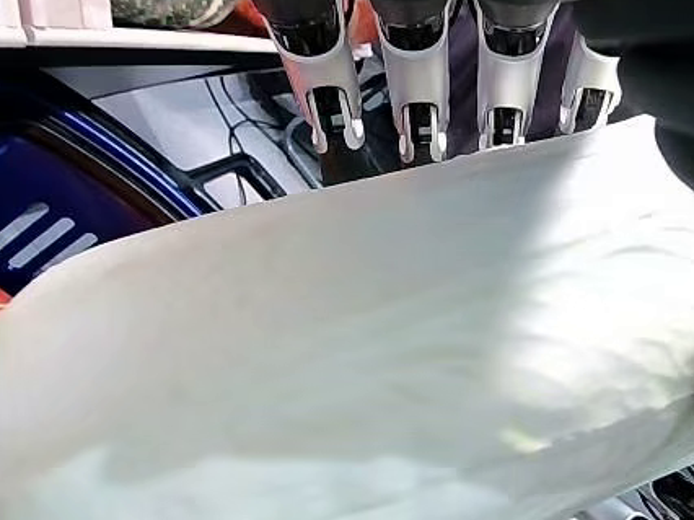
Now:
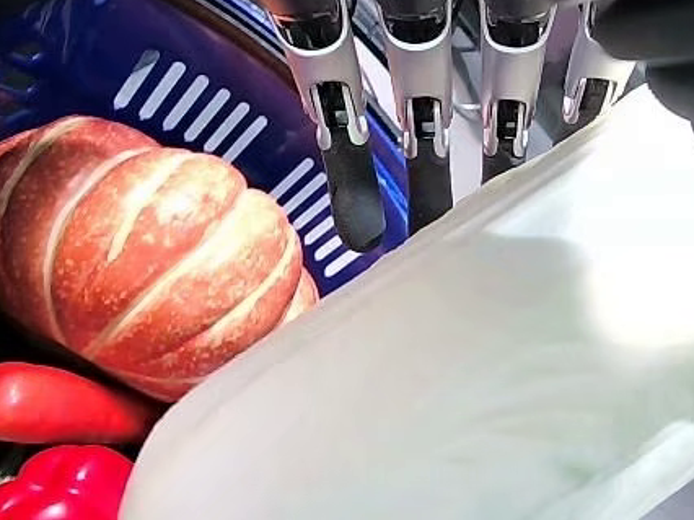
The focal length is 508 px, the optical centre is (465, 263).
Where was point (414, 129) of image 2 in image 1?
on the gripper
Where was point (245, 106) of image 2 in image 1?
hidden
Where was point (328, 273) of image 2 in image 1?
hidden
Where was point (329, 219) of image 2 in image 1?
hidden
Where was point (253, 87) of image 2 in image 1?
hidden
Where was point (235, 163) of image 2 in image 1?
hidden
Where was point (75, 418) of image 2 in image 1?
out of view
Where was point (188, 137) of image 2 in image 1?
hidden
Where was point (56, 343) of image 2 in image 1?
out of view
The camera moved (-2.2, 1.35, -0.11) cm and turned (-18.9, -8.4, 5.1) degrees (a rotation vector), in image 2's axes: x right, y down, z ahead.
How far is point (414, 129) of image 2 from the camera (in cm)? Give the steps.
In image 1: it moves with the camera, so can't triangulate
Depth ≈ 14.4 cm
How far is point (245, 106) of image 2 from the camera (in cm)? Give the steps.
In image 1: hidden, so can't triangulate
Depth ≈ 37.2 cm
